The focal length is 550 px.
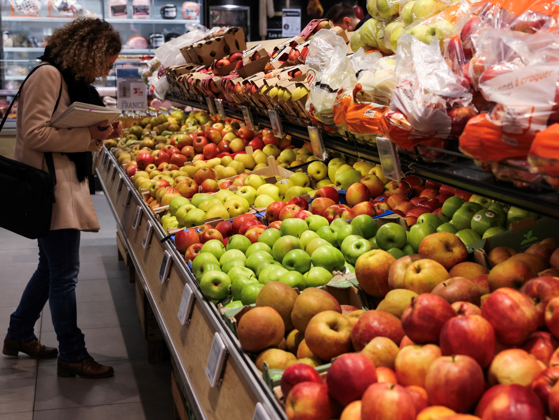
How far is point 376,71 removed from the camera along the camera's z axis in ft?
5.69

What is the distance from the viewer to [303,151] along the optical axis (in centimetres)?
342

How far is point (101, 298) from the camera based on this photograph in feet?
14.2

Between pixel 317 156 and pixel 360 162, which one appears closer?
pixel 317 156

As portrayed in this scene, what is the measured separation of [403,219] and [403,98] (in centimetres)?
63

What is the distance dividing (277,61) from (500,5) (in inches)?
68.9

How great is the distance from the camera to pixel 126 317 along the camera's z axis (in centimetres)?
398

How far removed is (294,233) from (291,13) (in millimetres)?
7052

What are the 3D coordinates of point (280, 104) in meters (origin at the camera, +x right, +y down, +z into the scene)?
(0.00, -0.50, 2.61)

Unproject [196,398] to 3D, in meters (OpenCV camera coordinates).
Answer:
(-0.26, 0.59, 1.75)

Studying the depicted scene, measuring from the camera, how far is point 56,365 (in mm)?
3310

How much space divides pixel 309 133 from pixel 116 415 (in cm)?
172

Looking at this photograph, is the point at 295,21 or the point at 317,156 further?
the point at 295,21

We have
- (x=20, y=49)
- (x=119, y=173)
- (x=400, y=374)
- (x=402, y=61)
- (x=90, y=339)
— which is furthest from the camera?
(x=20, y=49)

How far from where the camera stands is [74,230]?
2871mm

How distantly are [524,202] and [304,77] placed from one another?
1.63 meters

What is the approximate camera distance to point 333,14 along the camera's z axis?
5.64 metres

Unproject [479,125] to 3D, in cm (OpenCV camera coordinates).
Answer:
(41, -17, 112)

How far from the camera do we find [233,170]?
3467mm

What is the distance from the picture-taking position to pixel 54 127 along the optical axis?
8.79 ft

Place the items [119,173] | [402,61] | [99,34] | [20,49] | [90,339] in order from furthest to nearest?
[20,49] > [119,173] > [90,339] > [99,34] > [402,61]

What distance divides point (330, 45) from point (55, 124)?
4.41ft

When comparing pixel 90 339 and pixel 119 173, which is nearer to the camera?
pixel 90 339
